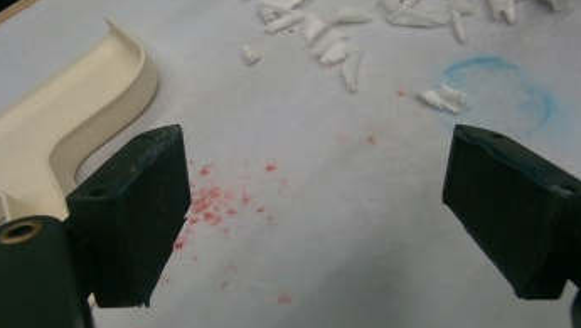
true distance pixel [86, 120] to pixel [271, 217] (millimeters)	111
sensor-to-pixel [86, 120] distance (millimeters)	186
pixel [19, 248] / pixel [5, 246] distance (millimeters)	3
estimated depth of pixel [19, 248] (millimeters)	63
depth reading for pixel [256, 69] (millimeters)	205
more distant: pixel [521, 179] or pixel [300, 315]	pixel [300, 315]
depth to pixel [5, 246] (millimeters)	64
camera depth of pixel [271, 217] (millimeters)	149
